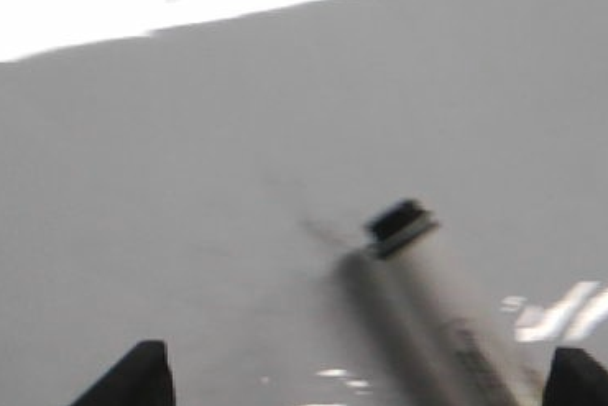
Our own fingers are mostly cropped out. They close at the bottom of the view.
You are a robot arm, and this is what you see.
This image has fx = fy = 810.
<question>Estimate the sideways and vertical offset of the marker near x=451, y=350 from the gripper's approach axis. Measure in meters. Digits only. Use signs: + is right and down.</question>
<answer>0.022, 0.034</answer>
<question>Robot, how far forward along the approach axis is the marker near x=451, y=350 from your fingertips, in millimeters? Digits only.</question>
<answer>65</answer>
